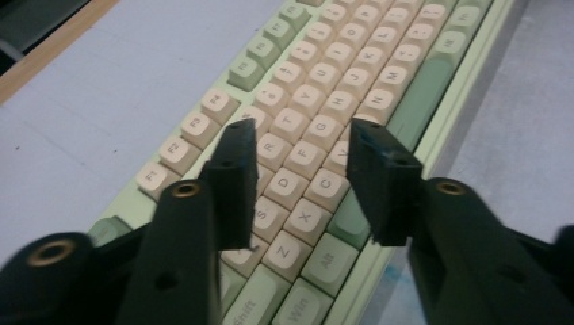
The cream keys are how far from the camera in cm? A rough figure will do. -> 15
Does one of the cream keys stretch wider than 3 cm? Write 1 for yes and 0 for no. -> 0
